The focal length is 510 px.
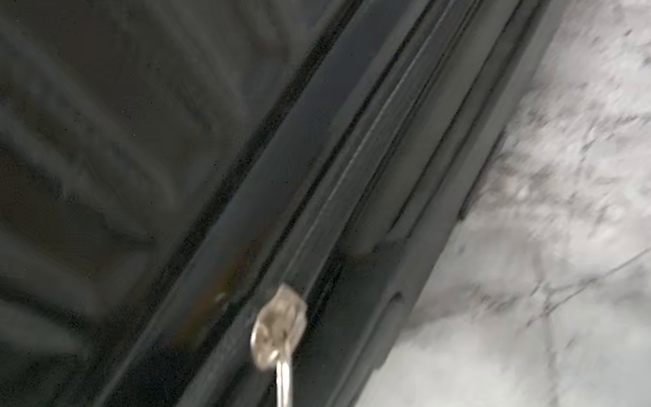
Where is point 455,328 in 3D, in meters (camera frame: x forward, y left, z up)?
(0.205, -0.049, -0.045)

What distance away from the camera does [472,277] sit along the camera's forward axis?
212 mm

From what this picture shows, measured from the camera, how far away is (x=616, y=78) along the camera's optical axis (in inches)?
9.21

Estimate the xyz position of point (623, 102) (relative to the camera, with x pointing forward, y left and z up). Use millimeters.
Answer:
(228, -126, 41)

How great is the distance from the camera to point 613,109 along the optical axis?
227 millimetres

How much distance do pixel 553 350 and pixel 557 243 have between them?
0.129 feet

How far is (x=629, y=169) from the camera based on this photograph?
21.3 cm

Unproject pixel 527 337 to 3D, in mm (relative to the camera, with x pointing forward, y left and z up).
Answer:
(195, -73, -45)

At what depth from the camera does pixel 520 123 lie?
23.9cm

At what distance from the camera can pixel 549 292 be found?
0.658 ft

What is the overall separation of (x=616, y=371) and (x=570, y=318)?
0.067 ft

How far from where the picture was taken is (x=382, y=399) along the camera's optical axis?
0.201 meters

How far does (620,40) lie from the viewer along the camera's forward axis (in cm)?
24.2

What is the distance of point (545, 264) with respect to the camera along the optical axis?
0.206 meters
